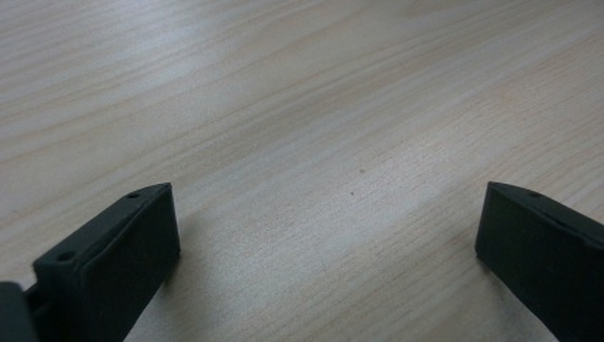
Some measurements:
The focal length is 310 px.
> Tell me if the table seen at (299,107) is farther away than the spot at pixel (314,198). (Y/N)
Y
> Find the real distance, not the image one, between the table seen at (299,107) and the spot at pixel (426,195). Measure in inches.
About 2.8 inches, straight-line.
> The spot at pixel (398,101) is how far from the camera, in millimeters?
The camera is 153 millimeters from the spot at pixel (398,101).
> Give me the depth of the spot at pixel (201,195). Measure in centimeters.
Close to 13.0 centimeters.
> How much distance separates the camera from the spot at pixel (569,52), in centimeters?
Roughly 17.0 centimeters from the viewpoint.
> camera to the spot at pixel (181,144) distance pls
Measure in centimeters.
About 14.1 centimeters from the camera.
